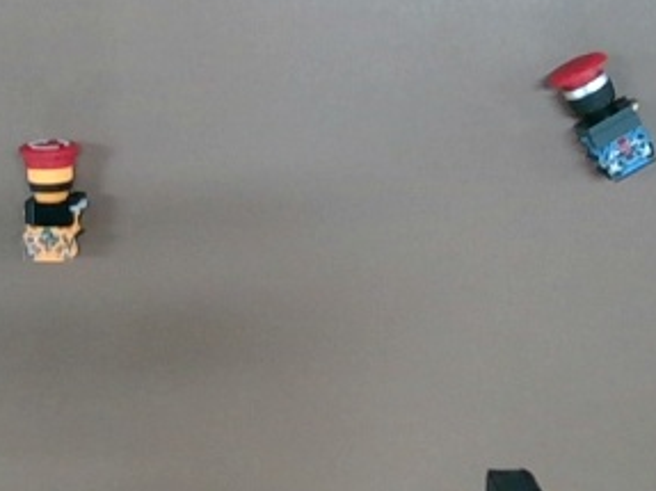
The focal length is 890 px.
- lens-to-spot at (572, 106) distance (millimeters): 566
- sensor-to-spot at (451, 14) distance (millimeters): 569
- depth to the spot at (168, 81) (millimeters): 576
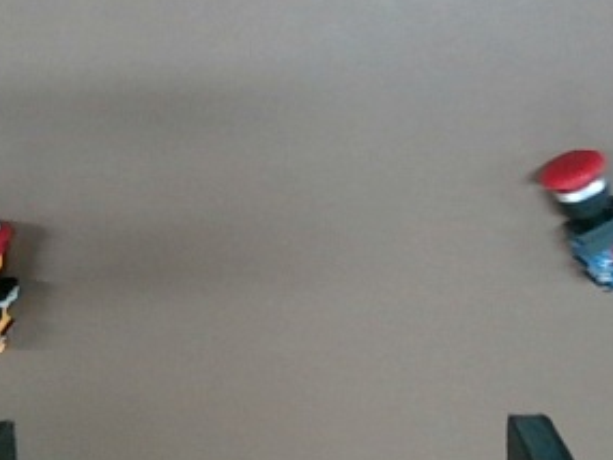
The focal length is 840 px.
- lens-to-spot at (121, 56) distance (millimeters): 470
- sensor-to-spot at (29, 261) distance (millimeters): 499
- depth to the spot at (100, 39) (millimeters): 467
